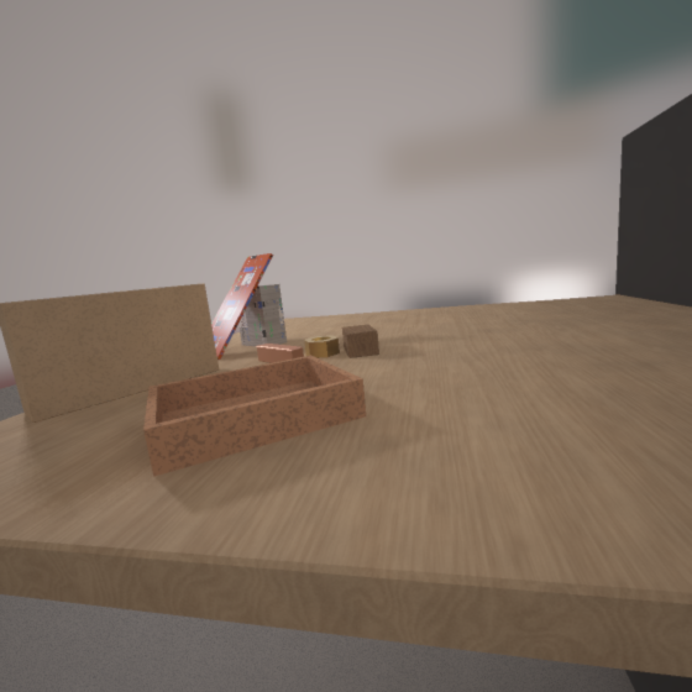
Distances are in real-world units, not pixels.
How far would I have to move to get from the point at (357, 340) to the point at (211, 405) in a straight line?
192 mm

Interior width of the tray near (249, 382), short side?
90 mm

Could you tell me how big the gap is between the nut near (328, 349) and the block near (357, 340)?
8 mm

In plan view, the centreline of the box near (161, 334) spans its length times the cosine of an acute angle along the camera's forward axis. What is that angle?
42°

